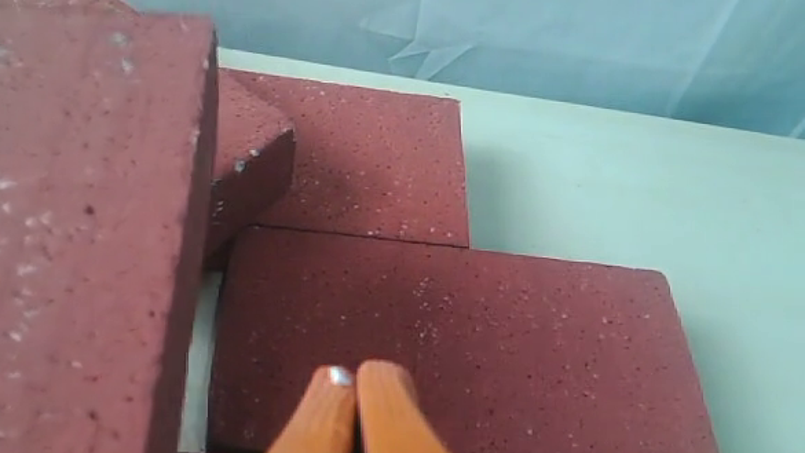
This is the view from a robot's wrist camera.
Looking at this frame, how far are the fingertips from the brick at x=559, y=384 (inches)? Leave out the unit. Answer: 9.2
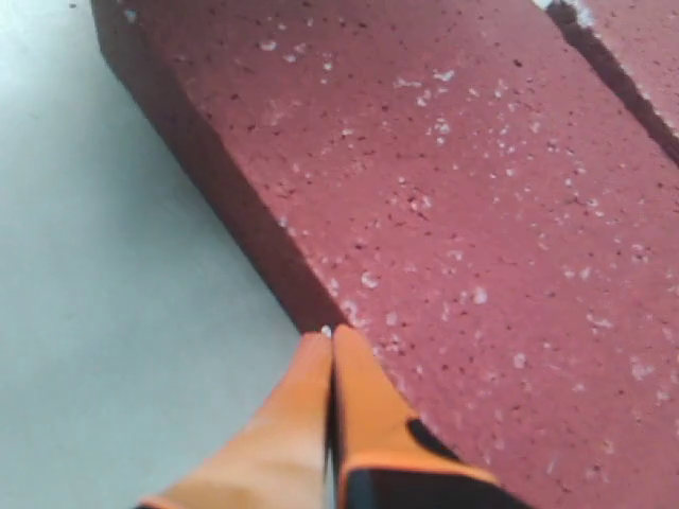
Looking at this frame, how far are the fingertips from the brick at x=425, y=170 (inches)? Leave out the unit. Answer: 2.4
